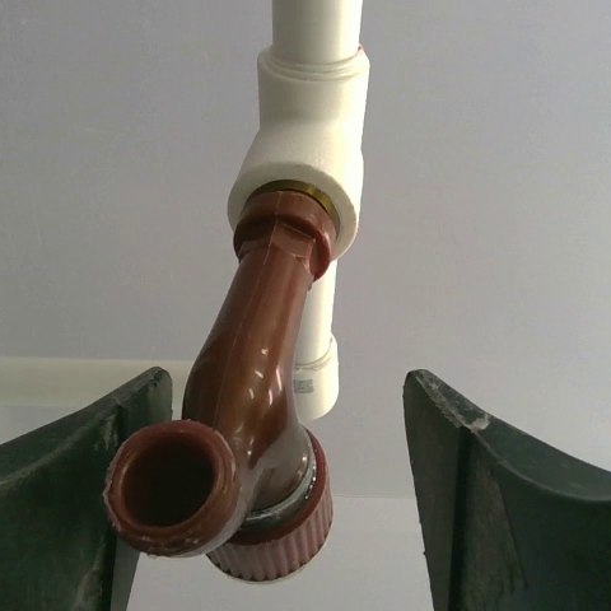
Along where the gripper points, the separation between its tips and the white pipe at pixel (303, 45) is 7cm.
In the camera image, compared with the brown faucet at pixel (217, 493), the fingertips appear higher.
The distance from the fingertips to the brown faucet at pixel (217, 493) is 6cm.
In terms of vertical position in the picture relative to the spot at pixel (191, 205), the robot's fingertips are further down.
